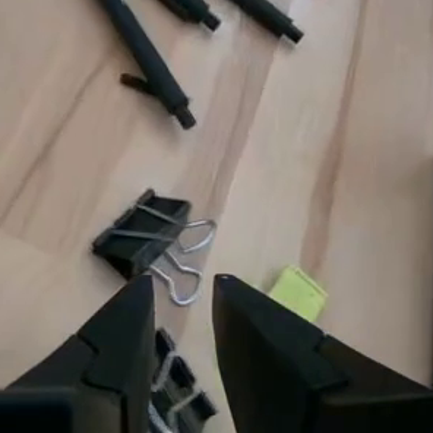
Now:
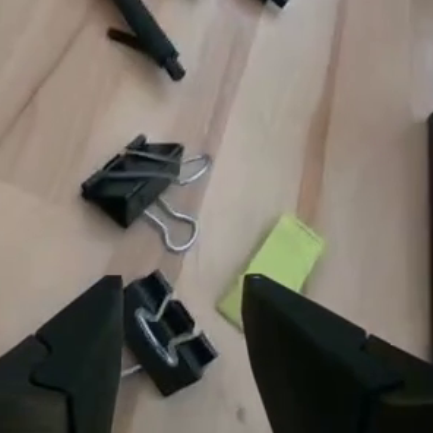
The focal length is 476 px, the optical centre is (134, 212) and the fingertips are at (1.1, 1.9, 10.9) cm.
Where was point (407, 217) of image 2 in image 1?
[414, 262]
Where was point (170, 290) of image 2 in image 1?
[174, 347]
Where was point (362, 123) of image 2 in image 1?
[374, 161]
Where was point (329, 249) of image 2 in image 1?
[332, 302]
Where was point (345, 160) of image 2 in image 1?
[355, 206]
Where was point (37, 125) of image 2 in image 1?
[51, 179]
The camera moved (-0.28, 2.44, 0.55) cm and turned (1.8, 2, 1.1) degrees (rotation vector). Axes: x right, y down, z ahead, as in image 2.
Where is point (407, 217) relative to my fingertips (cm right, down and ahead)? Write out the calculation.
In image 1: (414, 262)
Lens distortion: small
Without the rotation = (414, 262) rotated by (-1.8, -2, -1.1) degrees = (394, 271)
Disparity in y = 271 - 217 = 54 px
Pixels from centre = 271 - 212 = 59 px
Depth = (focal length * move down - pixels from centre * move ahead) / disparity = (476 * 2.44 - 59 * 0.55) / 54 = (1161.44 - 32.45) / 54 = 1128.99 / 54 = 20.9 cm
Right of the camera = (x - centre x) * depth / focal length = (407 - 134) * 20.9 / 476 = 12.0 cm
Down from the camera = (y - centre y) * depth / focal length = (217 - 212) * 20.9 / 476 = 0.2 cm
Offset = (right, down, depth) - fingertips = (12.0, 0.2, 20.9) - (1.1, 1.9, 10.9) = (10.9, -1.7, 10.0) cm
Between the fingers? no
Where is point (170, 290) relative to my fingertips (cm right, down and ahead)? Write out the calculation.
In image 1: (174, 347)
Lens distortion: small
Without the rotation = (174, 347) rotated by (-1.8, -2, -1.1) degrees = (160, 362)
Disparity in y = 362 - 290 = 72 px
Pixels from centre = 362 - 212 = 150 px
Depth = (focal length * move down - pixels from centre * move ahead) / disparity = (476 * 2.44 - 150 * 0.55) / 72 = (1161.44 - 82.5) / 72 = 1078.94 / 72 = 15.0 cm
Right of the camera = (x - centre x) * depth / focal length = (170 - 134) * 15.0 / 476 = 1.1 cm
Down from the camera = (y - centre y) * depth / focal length = (290 - 212) * 15.0 / 476 = 2.5 cm
Offset = (right, down, depth) - fingertips = (1.1, 2.5, 15.0) - (1.1, 1.9, 10.9) = (0.0, 0.6, 4.1) cm
Between the fingers? no
